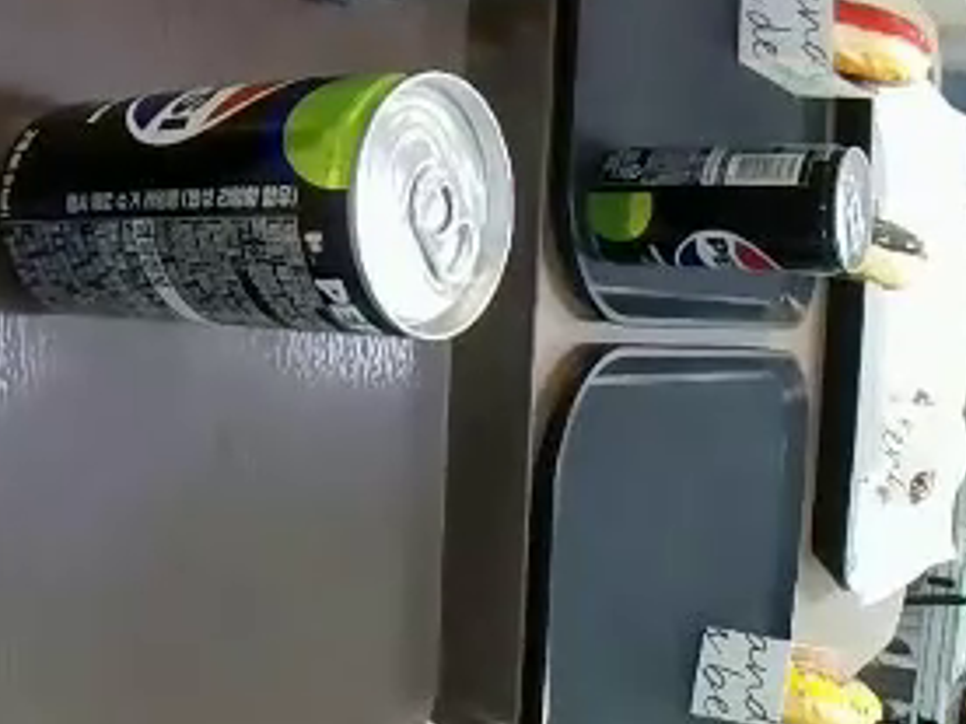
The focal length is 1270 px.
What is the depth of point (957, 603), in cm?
277.6
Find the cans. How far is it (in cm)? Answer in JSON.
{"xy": [267, 211], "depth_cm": 22.4}
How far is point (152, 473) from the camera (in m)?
0.337
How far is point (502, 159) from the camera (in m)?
0.253
